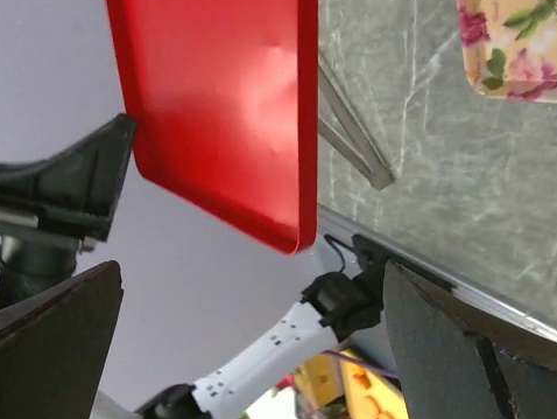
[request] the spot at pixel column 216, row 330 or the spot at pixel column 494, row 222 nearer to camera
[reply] The spot at pixel column 494, row 222
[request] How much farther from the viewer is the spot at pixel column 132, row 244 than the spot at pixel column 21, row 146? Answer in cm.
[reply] 12.1cm
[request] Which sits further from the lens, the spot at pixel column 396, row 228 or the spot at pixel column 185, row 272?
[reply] The spot at pixel column 185, row 272
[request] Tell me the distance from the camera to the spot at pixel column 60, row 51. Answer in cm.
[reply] 64.9cm
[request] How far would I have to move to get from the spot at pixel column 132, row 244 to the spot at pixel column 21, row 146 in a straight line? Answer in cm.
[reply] 23.2cm
